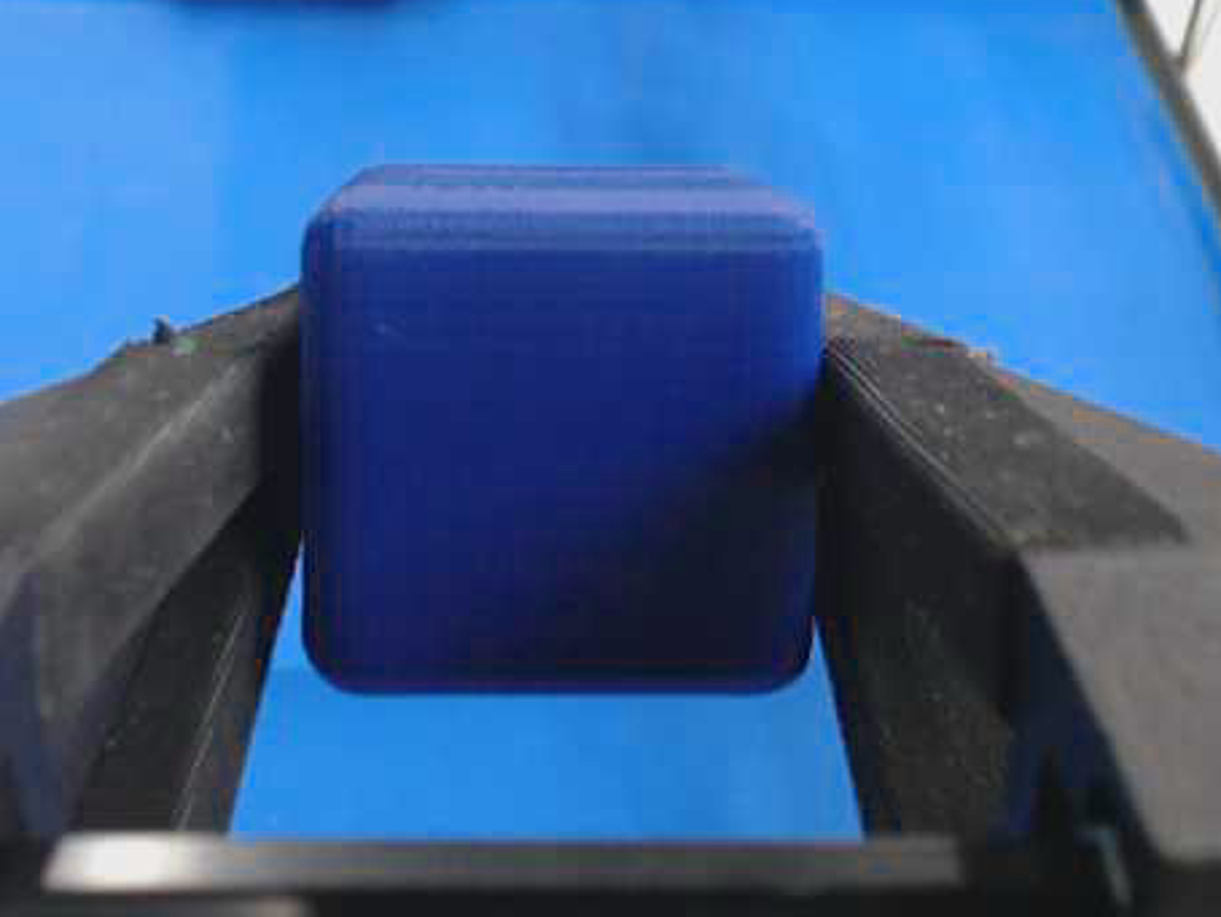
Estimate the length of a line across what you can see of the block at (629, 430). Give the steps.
Actual size ~ 4.1 cm
Edge pixels: (299, 430), (810, 430)
Apparent size = 810 - 299 = 511 px
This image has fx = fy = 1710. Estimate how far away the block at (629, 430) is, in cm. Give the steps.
Distance = focal length * actual size / apparent size = 1710 * 4.1 / 511 = 13.7 cm
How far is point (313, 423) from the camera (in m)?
0.139
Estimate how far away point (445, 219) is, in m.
0.135
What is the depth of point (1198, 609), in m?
0.089
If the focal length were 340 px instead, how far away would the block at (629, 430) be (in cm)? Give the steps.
Distance = focal length * actual size / apparent size = 340 * 4.1 / 511 = 2.7 cm
